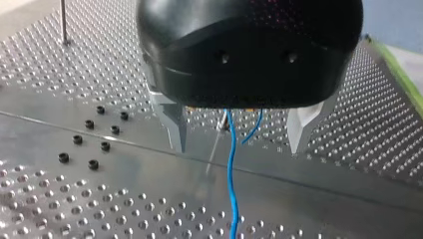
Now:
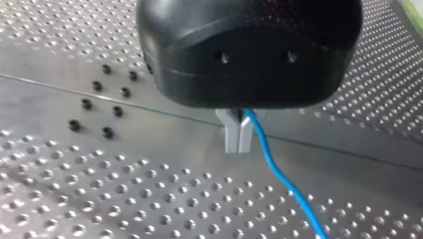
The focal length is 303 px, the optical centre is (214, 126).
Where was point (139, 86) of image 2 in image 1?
[129, 125]
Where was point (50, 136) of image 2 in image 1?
[40, 167]
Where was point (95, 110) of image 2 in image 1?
[85, 145]
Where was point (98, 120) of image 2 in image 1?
[86, 154]
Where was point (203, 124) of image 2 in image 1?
[185, 160]
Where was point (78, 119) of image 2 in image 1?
[68, 152]
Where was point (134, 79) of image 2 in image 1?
[125, 118]
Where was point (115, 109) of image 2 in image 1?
[103, 144]
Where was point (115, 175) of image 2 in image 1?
[95, 203]
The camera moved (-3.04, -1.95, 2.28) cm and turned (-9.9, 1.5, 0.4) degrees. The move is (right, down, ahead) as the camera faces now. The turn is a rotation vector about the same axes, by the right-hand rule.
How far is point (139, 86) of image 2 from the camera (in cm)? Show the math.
Same point in image 1: (129, 125)
Lens distortion: small
With the camera's turn undone = (129, 125) rotated by (9.9, -1.5, -0.4) degrees = (119, 73)
Disparity in x = 119 - 139 = -20 px
Pixels from centre = 119 - 214 = -95 px
Depth = (focal length * move right - pixels from centre * move ahead) / disparity = (303 * (-3.04) - (-95) * 2.28) / (-20) = (-921.12 - (-216.6)) / (-20) = -704.52 / (-20) = 35.2 cm
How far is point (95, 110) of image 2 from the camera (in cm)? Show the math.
Same point in image 1: (85, 145)
Lens distortion: small
With the camera's turn undone = (85, 145) rotated by (9.9, -1.5, -0.4) degrees = (75, 93)
Disparity in x = 75 - 95 = -20 px
Pixels from centre = 75 - 214 = -139 px
Depth = (focal length * move right - pixels from centre * move ahead) / disparity = (303 * (-3.04) - (-139) * 2.28) / (-20) = (-921.12 - (-316.92)) / (-20) = -604.2 / (-20) = 30.2 cm
